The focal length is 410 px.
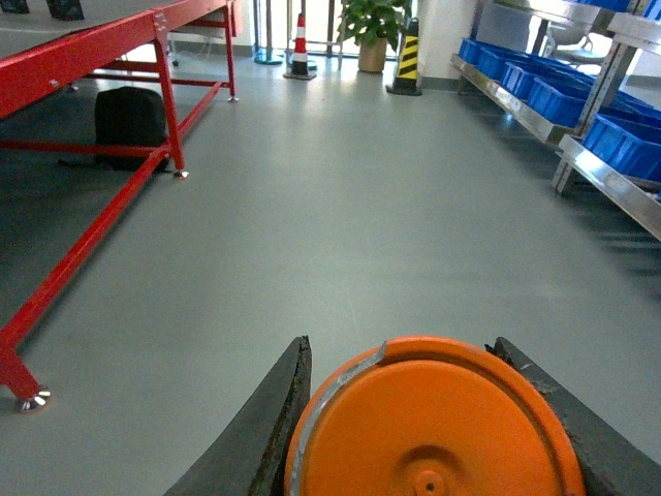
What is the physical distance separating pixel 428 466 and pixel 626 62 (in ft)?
8.802

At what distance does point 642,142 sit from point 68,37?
2.227m

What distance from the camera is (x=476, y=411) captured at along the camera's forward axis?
6.7 centimetres

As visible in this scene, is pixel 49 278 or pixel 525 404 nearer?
pixel 525 404

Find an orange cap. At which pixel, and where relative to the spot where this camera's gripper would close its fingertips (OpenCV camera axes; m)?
(434, 424), offset (0.006, 0.003, -0.037)

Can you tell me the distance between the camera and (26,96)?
1.036m

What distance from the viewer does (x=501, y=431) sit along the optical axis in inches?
2.41

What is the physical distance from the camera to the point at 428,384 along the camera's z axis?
68 mm

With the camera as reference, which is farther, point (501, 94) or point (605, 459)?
point (501, 94)

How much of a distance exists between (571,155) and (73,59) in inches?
86.66

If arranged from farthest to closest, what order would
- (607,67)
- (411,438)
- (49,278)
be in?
(607,67) → (49,278) → (411,438)

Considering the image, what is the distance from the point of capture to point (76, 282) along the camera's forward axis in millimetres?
1553

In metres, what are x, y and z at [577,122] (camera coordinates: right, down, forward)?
(1.385, -0.767, 2.356)

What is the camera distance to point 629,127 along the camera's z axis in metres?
2.139

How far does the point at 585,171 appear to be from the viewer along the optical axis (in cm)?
202.6

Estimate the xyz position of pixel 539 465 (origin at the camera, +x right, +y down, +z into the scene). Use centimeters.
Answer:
(3.0, 3.1, 6.0)

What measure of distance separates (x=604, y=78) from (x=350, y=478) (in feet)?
8.741

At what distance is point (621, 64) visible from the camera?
81.85 inches
